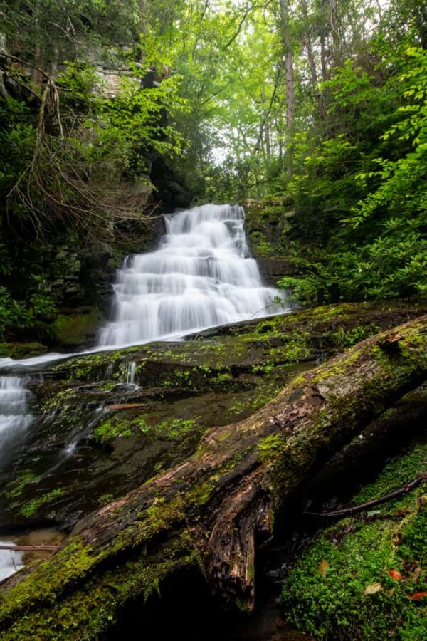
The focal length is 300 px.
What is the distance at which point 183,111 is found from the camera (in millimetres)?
14344

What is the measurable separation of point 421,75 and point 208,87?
53.8 ft

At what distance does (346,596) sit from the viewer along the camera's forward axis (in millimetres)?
1352

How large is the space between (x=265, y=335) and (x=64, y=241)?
648 centimetres

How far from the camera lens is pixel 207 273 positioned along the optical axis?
448 inches

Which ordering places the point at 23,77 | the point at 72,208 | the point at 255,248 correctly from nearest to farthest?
1. the point at 72,208
2. the point at 23,77
3. the point at 255,248

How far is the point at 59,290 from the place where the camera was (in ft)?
28.1

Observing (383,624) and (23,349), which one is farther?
(23,349)

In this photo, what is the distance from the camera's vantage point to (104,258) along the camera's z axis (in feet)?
32.1

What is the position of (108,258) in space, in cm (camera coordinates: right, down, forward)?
(-350, -208, 999)

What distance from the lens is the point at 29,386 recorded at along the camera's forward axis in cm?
528

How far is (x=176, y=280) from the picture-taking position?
419 inches

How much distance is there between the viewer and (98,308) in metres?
9.31

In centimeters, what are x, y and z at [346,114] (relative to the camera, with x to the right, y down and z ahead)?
(360, -558, 811)

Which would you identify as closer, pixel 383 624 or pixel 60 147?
pixel 383 624

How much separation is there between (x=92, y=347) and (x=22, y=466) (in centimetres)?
481

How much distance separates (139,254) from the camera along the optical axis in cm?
1230

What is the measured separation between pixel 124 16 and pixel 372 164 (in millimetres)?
7697

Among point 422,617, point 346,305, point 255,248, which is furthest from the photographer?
point 255,248

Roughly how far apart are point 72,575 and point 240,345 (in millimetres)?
4293

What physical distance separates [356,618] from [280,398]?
1.17 metres

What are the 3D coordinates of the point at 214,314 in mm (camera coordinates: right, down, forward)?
(32, -184, 9094)

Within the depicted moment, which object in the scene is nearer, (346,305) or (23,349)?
(346,305)
